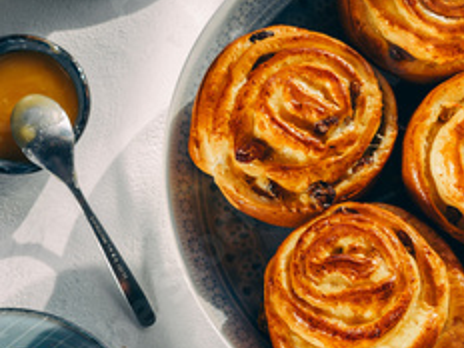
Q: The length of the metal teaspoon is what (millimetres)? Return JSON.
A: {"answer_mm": 119}
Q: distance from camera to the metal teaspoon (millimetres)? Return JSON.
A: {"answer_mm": 620}
